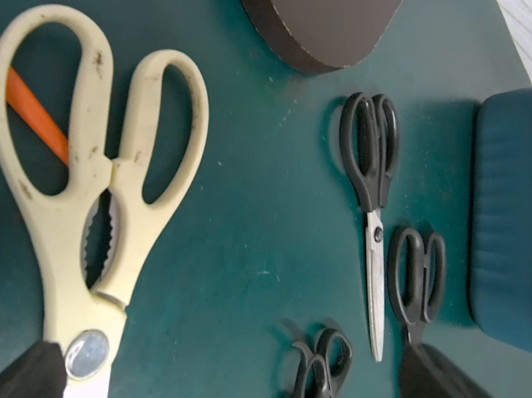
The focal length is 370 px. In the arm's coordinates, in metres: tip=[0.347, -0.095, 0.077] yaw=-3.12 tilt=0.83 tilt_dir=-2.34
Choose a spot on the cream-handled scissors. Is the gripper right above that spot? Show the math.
Cream-handled scissors: at (83, 312)
Where the gripper would land: (133, 304)
Gap right in the picture ≈ -0.022 m
Gap up in the picture ≈ 0.004 m
Picture right, in the arm's axes = (cos(yaw), sin(yaw)) = (cos(-3.12), sin(-3.12)) = (-1.000, -0.022)
Picture up, in the arm's axes = (-sin(yaw), cos(yaw)) = (0.022, -1.000)
Move = gap right · picture right + gap up · picture up = -0.022 · (-1.000, -0.022) + 0.004 · (0.022, -1.000) = (0.022, -0.004) m
New position = tip + move = (0.347, -0.095) + (0.022, -0.004) = (0.369, -0.099) m
Distance to move = √(0.022² + (-0.004)²) = 0.022 m
Lined up (within 0.02 m)? 0.022 ≥ 0.02, so no
